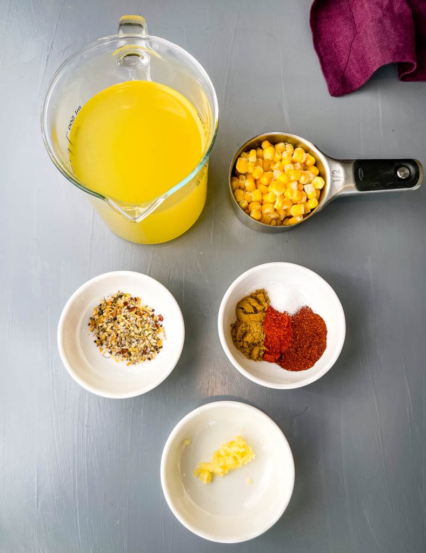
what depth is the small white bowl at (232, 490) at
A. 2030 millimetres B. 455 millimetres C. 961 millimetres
B. 455 millimetres

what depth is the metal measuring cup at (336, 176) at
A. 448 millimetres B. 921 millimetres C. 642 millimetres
A. 448 millimetres

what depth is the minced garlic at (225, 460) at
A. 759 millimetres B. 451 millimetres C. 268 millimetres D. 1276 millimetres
B. 451 millimetres

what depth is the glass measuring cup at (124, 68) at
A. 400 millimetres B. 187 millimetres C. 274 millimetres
A. 400 millimetres

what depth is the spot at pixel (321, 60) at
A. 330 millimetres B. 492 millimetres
B. 492 millimetres

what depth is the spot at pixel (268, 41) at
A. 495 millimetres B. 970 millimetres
A. 495 millimetres

